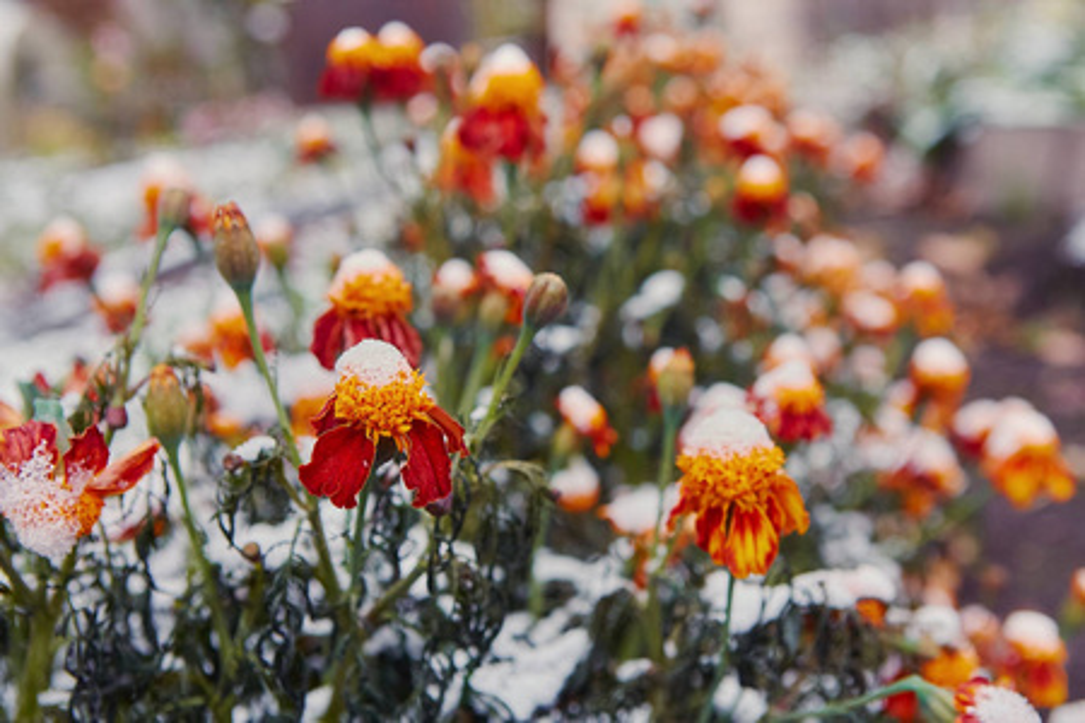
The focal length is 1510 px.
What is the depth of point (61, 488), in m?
0.39
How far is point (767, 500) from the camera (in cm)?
43.0
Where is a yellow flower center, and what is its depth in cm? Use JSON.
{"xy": [729, 475], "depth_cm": 42.1}
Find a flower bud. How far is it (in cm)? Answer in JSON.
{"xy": [235, 247], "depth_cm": 42.7}
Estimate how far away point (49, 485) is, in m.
0.39
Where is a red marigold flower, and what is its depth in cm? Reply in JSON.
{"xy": [377, 422], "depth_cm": 38.7}
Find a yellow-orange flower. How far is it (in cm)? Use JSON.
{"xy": [739, 492], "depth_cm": 42.0}
